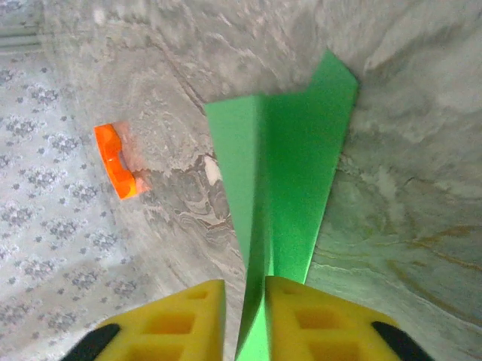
(1) In this wrist-cam shot, is the paper near (294, 180) right of the fingers? Write 1 for yes and 0 for no.
Solution: 1
(2) I need the approach-axis distance from the fingertips to the paper near (294, 180). No need to be exact. Tell me briefly.
Solution: 3 cm in the pointing direction.
